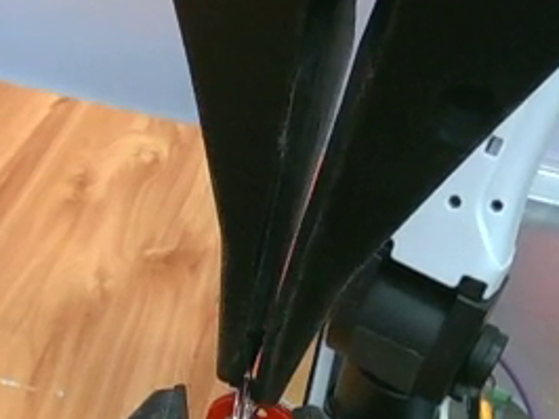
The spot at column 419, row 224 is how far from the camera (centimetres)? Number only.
38.7
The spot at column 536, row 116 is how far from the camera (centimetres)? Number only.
36.2
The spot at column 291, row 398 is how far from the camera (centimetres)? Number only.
50.9
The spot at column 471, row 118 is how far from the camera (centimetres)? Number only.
9.5
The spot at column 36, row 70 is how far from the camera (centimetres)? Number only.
77.8
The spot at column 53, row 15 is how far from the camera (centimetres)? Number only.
73.9
